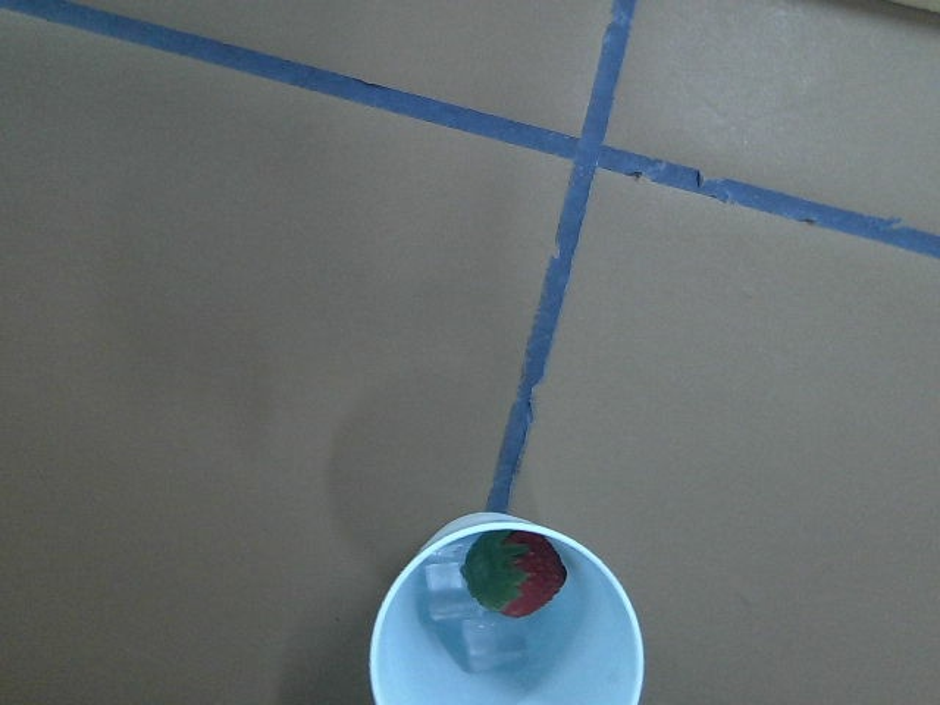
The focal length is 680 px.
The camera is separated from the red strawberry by 0.255 m.
